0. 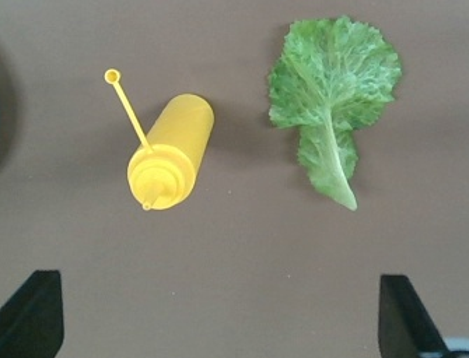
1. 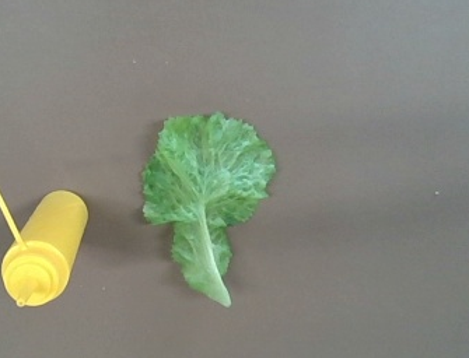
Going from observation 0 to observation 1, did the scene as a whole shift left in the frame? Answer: Yes
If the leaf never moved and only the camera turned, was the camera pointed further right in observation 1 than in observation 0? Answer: Yes
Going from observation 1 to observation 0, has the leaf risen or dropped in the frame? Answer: Risen
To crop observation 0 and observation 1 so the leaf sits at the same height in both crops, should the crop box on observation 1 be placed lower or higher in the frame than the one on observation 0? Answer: Lower
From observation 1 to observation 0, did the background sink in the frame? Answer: No
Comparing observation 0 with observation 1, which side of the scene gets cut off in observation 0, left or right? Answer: Right
